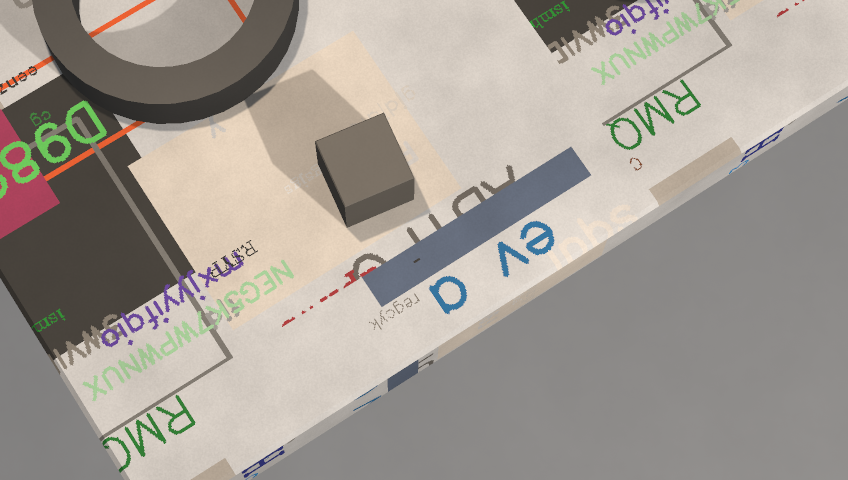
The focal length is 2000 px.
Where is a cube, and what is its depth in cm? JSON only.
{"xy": [365, 170], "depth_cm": 78.3}
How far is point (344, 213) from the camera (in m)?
0.791
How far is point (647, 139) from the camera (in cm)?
81.9
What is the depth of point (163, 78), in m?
0.799
